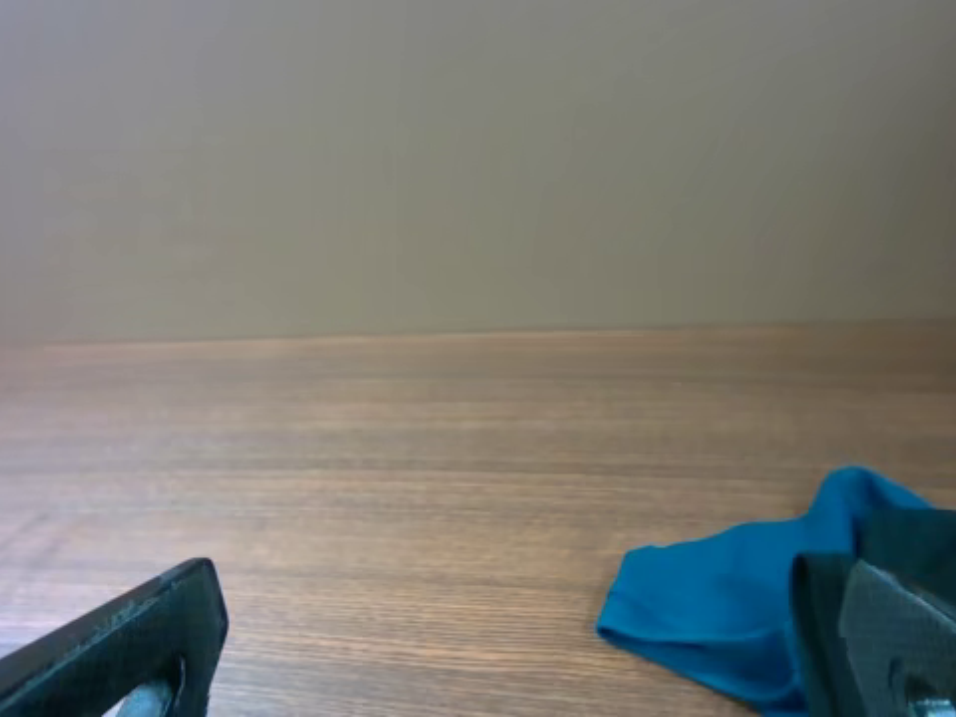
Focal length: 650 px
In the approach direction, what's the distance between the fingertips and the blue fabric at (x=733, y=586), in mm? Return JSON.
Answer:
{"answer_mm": 171}
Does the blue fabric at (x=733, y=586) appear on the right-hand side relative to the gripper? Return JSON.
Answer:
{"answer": true}
